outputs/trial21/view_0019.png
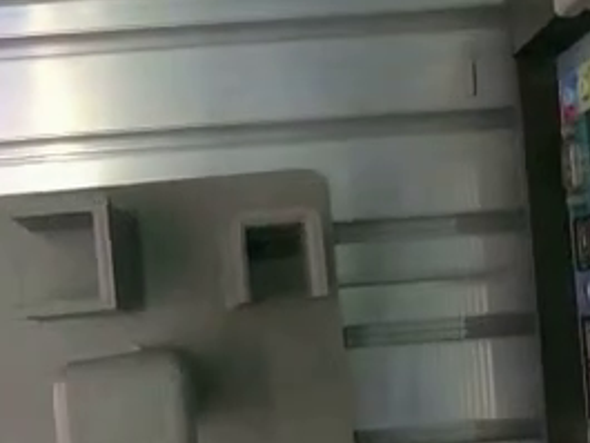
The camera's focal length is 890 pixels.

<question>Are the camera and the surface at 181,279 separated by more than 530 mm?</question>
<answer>no</answer>
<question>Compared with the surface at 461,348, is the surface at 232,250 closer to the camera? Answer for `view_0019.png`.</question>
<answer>yes</answer>
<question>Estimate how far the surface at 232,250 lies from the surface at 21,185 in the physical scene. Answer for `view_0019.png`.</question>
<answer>approx. 95 mm</answer>
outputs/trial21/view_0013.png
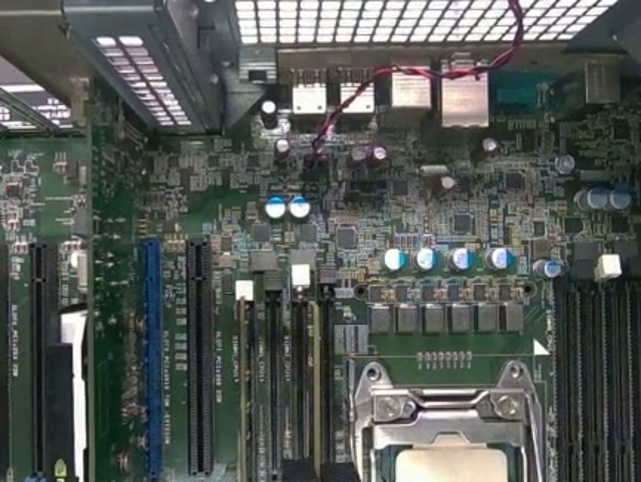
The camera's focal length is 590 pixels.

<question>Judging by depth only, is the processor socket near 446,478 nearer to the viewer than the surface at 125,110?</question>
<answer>no</answer>
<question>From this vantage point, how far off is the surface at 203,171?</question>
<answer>approx. 232 mm</answer>
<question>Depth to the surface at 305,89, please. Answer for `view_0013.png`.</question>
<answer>approx. 221 mm</answer>
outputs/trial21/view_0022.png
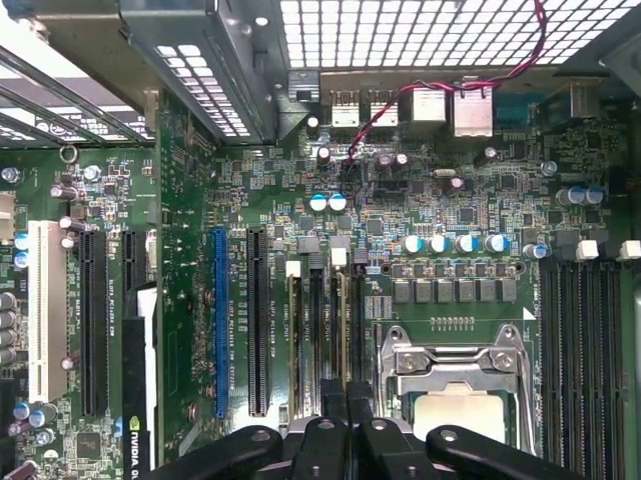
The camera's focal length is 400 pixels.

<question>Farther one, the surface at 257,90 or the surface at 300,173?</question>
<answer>the surface at 300,173</answer>
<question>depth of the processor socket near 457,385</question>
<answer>approx. 189 mm</answer>
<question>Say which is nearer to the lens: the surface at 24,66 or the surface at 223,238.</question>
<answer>the surface at 24,66</answer>
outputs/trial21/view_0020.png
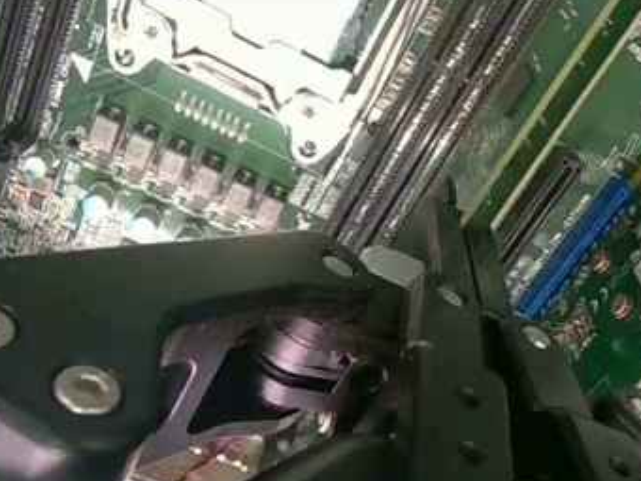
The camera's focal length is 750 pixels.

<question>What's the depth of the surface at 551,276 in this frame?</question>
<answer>approx. 227 mm</answer>
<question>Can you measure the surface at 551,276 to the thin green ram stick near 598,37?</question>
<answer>approx. 78 mm</answer>
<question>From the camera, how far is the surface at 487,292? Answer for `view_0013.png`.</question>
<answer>approx. 236 mm</answer>
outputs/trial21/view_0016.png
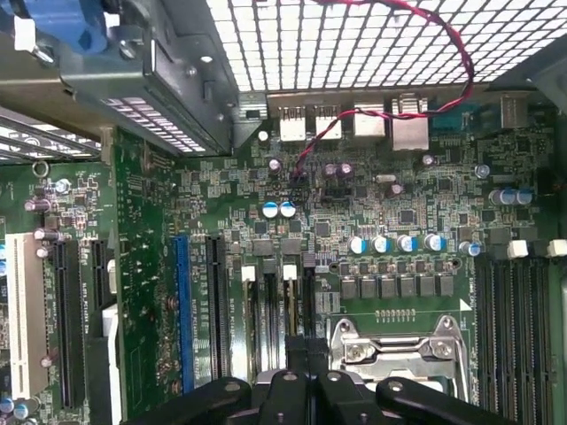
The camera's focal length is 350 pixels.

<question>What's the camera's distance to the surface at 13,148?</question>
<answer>approx. 159 mm</answer>
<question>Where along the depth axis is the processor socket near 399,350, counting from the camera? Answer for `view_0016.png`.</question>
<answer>approx. 186 mm</answer>
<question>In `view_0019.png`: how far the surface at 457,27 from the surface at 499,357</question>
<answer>approx. 127 mm</answer>
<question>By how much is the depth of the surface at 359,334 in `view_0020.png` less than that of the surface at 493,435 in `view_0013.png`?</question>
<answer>106 mm</answer>
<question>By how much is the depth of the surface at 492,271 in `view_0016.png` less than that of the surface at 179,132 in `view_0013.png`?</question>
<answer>45 mm</answer>
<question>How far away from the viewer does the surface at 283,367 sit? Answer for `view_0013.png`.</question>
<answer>approx. 227 mm</answer>
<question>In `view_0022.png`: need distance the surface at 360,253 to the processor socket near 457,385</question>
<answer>approx. 80 mm</answer>
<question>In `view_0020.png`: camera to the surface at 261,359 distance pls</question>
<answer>approx. 114 mm</answer>
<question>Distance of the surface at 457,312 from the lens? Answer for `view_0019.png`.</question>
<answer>approx. 337 mm</answer>
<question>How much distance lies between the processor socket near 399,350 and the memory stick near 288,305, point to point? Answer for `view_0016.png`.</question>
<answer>approx. 64 mm</answer>
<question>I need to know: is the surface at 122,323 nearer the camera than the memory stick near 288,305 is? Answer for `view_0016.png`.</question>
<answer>yes</answer>
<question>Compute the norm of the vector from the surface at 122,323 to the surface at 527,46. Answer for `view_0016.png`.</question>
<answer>approx. 170 mm</answer>
